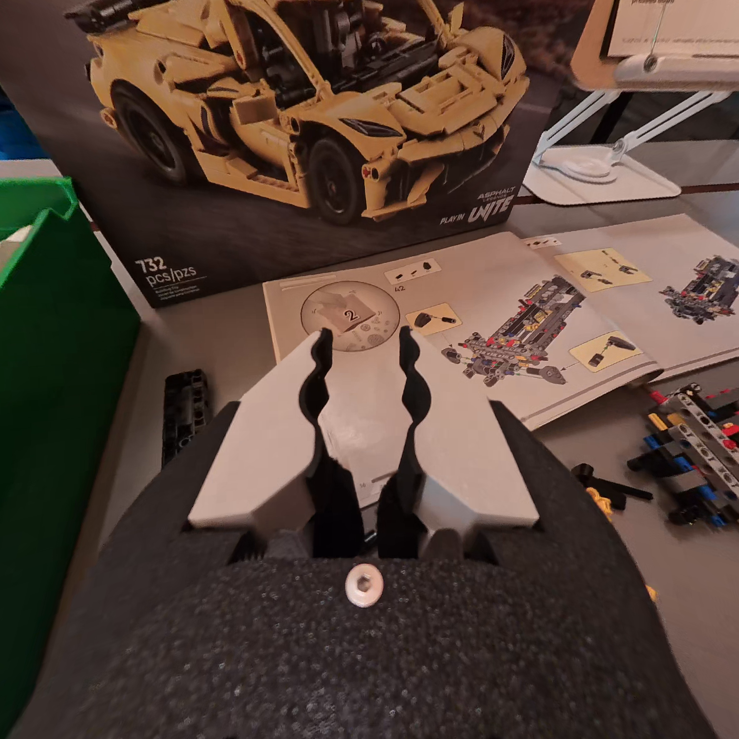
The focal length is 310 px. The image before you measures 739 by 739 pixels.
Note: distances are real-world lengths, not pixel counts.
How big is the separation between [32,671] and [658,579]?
30.0cm

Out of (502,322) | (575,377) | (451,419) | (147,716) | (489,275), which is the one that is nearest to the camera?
(147,716)

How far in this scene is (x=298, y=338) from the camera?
25.0cm

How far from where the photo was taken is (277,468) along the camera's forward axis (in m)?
0.074

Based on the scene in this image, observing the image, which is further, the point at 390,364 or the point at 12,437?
the point at 390,364

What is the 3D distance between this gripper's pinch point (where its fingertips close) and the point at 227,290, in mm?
187

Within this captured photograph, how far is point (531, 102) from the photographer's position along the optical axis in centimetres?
26.9

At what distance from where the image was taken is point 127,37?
15.2 centimetres

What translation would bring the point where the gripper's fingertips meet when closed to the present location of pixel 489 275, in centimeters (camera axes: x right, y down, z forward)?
(11.3, -7.4, 13.9)

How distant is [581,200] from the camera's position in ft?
1.329

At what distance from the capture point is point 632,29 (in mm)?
276

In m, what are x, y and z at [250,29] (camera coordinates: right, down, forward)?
(-0.064, -0.183, 0.167)

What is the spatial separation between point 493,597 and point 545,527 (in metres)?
0.021

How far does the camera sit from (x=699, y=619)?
0.157 m

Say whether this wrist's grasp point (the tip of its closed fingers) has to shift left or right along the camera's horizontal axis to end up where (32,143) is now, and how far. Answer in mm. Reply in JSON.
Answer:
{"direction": "left", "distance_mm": 1375}

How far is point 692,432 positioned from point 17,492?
35.8 centimetres

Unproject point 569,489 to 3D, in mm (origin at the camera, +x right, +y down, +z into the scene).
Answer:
(45, 27, 69)

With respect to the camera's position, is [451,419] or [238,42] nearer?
[451,419]

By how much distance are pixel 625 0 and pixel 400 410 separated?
40.0cm

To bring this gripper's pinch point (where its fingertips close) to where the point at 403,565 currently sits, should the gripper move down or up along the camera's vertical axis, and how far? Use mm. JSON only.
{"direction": "down", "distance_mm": 48}

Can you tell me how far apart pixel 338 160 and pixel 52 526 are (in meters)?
0.279

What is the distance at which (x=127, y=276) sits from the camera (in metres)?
0.281

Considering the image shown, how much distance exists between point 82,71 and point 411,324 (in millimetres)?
235

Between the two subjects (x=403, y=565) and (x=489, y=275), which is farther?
(x=489, y=275)

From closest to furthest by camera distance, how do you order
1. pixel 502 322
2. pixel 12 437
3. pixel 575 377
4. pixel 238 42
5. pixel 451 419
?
pixel 451 419, pixel 12 437, pixel 238 42, pixel 575 377, pixel 502 322

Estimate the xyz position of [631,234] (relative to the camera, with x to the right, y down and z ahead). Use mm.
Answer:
(307, -158, 363)

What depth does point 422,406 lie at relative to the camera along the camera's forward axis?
3.84 inches
